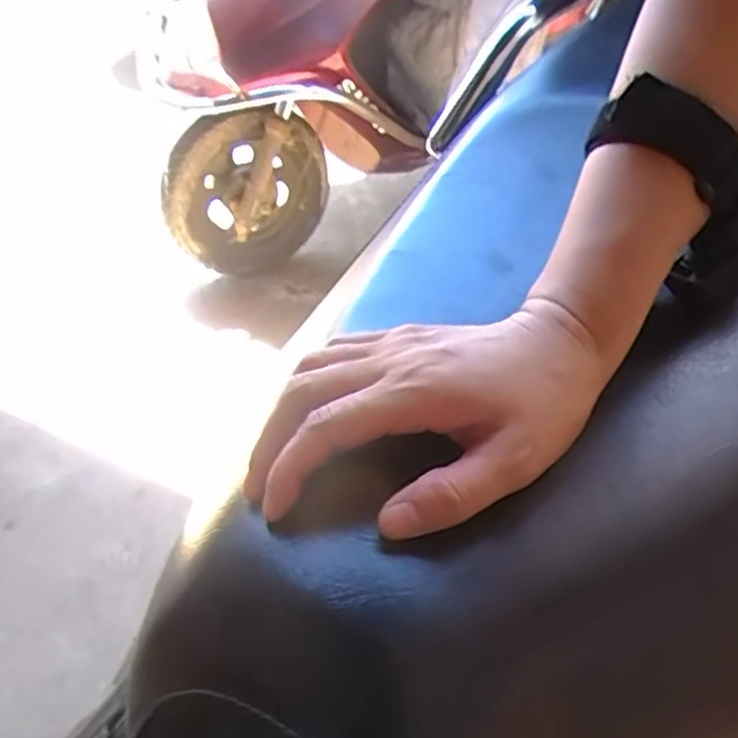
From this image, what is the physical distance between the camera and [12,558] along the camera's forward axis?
42.51 inches

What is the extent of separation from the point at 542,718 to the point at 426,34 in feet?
4.889

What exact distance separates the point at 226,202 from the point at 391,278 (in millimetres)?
1290

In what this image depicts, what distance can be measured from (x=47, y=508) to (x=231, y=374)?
1.827ft

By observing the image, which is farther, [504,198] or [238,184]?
[238,184]

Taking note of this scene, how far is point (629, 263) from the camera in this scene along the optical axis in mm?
267

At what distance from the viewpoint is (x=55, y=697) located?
915 millimetres

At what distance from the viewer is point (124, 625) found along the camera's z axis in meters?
0.991

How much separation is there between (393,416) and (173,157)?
1313 mm

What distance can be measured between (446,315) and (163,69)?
1127mm

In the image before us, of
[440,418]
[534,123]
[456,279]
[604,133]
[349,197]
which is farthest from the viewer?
[349,197]

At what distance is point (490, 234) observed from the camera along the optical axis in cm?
37.1

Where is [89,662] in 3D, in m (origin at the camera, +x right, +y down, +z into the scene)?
(-0.391, 0.411, 0.951)

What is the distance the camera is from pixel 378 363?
0.886 ft

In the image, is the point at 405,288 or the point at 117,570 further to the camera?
the point at 117,570

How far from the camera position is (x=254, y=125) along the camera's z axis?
4.702ft

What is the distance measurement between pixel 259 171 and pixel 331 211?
0.428m

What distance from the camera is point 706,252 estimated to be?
0.288 metres

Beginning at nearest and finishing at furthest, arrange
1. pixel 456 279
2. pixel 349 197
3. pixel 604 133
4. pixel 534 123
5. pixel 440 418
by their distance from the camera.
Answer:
pixel 440 418 → pixel 604 133 → pixel 456 279 → pixel 534 123 → pixel 349 197

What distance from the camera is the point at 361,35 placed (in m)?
1.282

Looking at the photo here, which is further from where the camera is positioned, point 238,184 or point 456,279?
point 238,184

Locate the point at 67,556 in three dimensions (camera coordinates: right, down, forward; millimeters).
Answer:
(-482, 300, 1085)

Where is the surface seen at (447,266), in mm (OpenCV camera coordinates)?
(42, -54, 362)
